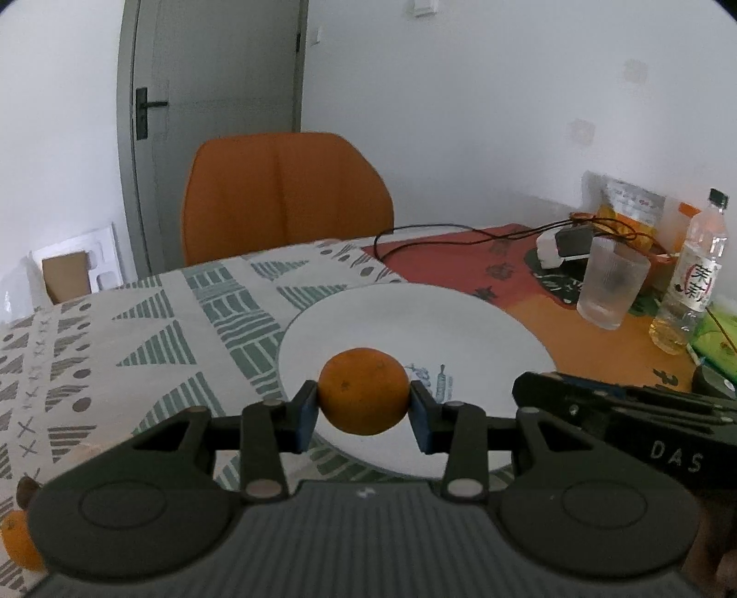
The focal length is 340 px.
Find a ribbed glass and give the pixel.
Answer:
(611, 285)

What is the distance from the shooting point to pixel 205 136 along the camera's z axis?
1.286 m

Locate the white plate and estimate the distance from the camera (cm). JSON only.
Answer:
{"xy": [415, 322], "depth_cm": 30.8}

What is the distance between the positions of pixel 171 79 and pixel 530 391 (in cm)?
165.1

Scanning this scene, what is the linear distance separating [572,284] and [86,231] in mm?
1737

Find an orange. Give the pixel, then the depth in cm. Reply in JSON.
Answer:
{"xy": [364, 391], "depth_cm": 12.2}

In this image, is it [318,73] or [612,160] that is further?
[318,73]

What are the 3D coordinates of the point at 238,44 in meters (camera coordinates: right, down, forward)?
(-0.582, -1.204, 1.140)

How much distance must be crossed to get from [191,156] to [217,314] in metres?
1.351

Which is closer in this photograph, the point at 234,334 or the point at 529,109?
the point at 234,334

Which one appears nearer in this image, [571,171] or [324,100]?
[571,171]

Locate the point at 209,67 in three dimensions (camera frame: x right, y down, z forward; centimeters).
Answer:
(-69.7, -106.7, 112.7)

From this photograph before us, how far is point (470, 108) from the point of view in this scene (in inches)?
30.58

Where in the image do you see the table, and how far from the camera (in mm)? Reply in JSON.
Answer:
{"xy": [138, 322], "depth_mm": 297}

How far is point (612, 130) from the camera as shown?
49.8 centimetres

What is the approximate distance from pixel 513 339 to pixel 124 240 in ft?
5.316

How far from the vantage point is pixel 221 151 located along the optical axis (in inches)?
23.44

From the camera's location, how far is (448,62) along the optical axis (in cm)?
77.1

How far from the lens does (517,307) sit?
39.5cm

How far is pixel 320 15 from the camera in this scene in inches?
44.79

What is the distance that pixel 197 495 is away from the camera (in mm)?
52
